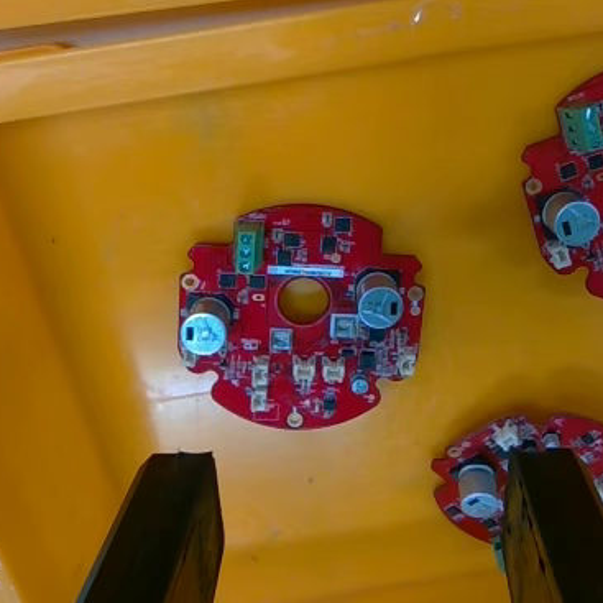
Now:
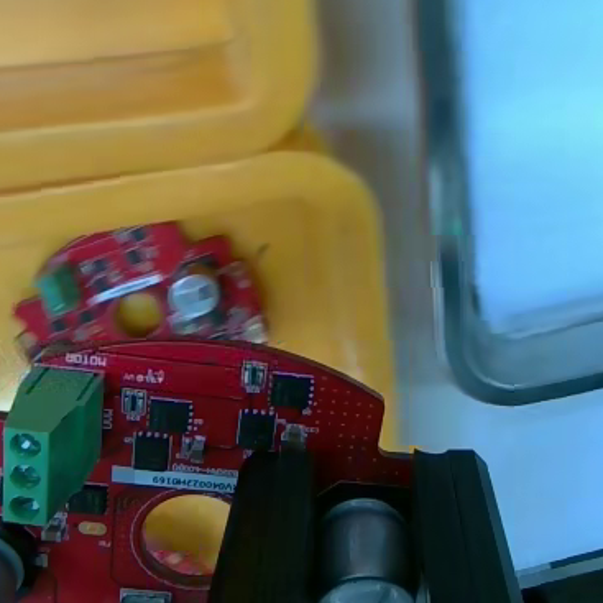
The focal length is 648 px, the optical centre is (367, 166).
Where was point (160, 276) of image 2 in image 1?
out of view
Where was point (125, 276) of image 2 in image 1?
out of view
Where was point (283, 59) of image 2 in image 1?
out of view
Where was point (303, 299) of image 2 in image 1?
out of view
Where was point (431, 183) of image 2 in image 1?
out of view
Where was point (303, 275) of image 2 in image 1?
out of view
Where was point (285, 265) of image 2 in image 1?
out of view
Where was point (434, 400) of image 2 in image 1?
out of view
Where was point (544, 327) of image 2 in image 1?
out of view
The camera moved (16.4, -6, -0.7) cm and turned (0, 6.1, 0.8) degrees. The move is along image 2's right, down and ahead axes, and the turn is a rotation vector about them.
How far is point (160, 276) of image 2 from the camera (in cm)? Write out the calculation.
In image 1: out of view, so can't triangulate
Estimated depth ≈ 24.7 cm
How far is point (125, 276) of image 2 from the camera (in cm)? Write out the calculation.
In image 1: out of view, so can't triangulate
Estimated depth ≈ 24.5 cm
